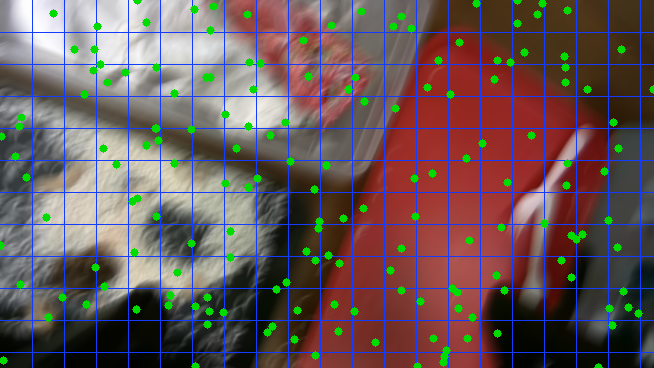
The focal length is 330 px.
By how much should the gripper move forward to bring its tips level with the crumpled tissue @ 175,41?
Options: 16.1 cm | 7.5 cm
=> 16.1 cm
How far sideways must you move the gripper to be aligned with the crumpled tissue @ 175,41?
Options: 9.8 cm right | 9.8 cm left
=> 9.8 cm left
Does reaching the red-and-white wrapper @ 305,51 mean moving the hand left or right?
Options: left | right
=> left
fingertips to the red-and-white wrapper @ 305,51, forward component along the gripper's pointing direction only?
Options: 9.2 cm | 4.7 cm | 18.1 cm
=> 18.1 cm
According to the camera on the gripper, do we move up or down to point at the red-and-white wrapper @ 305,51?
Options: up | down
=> up
